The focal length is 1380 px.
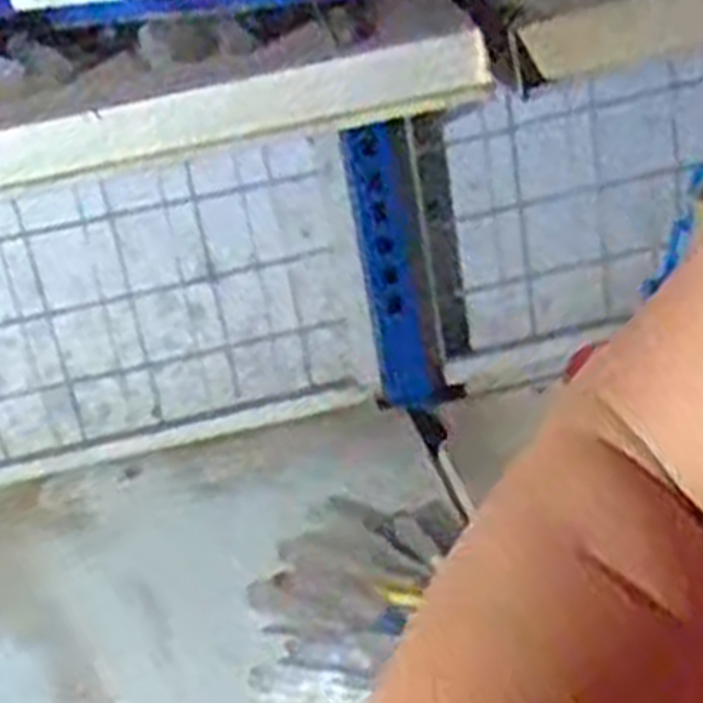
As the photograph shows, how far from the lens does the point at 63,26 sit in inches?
23.10

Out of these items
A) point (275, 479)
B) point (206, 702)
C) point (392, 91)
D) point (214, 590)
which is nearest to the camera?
point (392, 91)

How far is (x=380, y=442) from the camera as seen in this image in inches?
40.40

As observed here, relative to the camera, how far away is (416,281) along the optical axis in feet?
3.521

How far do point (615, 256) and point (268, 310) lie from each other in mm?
274

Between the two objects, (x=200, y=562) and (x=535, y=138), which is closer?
(x=200, y=562)

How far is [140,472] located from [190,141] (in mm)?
497

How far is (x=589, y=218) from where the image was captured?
1.083 m

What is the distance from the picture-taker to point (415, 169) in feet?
3.422

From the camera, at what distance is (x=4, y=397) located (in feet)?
3.440

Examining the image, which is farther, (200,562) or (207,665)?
(200,562)

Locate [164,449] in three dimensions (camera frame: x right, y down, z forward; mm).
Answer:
(-144, 76, 1053)

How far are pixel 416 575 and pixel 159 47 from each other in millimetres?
400

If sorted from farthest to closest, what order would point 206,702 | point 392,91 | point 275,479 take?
point 275,479 > point 206,702 > point 392,91

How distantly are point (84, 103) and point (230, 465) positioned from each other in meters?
0.486

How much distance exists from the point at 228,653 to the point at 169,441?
0.271 meters

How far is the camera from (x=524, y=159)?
106.4 cm

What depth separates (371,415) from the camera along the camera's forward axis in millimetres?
1066

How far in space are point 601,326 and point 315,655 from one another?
1.371ft

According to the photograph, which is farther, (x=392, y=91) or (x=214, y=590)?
(x=214, y=590)

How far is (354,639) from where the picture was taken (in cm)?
80.1

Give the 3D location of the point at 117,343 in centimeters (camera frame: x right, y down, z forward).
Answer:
(-18.1, -0.6, 106.1)

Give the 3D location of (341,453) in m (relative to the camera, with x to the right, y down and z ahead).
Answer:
(-0.007, 0.075, 1.015)
